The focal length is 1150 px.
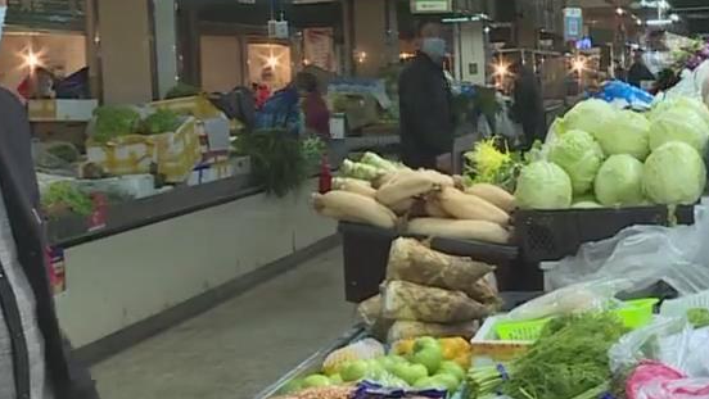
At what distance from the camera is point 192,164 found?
8.21 meters

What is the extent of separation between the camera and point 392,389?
2.36 m

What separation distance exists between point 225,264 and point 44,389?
22.2 feet

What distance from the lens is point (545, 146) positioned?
3836mm

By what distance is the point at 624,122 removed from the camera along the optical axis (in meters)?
3.72

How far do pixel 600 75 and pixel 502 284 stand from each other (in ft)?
66.1

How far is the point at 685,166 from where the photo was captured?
3.51m

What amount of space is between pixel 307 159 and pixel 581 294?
6.97 meters

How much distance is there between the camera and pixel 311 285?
371 inches

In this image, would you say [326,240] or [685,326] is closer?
[685,326]

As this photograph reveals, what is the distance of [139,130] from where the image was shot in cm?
816

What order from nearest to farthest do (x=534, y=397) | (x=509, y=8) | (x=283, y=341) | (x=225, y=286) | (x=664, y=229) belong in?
(x=534, y=397)
(x=664, y=229)
(x=283, y=341)
(x=225, y=286)
(x=509, y=8)

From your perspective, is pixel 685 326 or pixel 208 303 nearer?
pixel 685 326

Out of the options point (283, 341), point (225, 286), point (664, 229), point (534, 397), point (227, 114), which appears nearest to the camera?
point (534, 397)

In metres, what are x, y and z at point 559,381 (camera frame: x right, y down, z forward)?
(0.41, 0.36, 2.25)

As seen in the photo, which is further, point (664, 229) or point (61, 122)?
point (61, 122)

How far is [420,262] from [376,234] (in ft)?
1.42

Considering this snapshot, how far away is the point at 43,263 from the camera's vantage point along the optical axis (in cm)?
208

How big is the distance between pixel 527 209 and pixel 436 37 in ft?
16.8

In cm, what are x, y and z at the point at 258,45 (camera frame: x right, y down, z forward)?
(-153, -247, 1853)

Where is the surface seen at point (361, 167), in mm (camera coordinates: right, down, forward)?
(26, -112, 4041)

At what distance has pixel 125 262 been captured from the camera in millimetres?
7239

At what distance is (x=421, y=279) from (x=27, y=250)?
1.51m
